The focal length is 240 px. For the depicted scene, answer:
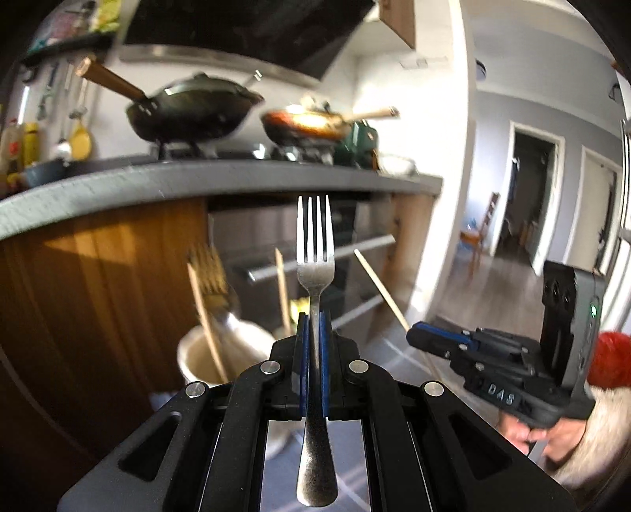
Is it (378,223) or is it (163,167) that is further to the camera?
(378,223)

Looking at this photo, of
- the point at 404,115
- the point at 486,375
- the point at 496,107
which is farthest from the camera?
the point at 496,107

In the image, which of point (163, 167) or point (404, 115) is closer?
point (163, 167)

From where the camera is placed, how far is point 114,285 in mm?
270

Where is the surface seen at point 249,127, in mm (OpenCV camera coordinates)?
(-274, -557, 878)

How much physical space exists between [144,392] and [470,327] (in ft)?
5.435

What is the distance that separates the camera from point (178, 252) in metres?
0.338

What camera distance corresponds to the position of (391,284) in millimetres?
964

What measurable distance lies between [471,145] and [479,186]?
237.7 cm

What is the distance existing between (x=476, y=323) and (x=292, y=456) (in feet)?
5.233

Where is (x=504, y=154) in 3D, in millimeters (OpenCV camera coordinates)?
(2561, -1436, 2311)

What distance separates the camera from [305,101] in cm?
72.8

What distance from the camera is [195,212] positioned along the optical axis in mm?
338

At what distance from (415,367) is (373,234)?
0.445m

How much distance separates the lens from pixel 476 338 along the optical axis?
17.4cm

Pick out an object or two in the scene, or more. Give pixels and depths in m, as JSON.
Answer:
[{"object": "steel fork", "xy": [316, 273], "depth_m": 0.131}, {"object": "cream ribbed holder", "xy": [197, 354], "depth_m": 0.183}]

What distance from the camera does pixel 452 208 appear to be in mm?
984

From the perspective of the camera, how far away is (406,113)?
1.012 metres
